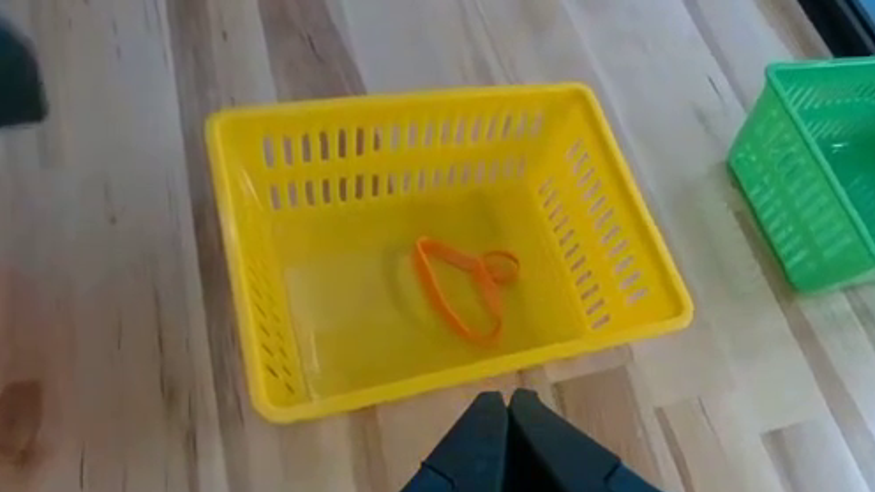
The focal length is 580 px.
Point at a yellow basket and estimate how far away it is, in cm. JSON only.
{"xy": [478, 168], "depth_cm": 25.7}
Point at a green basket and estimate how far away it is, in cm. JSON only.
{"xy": [872, 152], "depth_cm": 34.2}
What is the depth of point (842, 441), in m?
0.264
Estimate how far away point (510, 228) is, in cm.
26.7
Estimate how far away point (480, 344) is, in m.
0.242
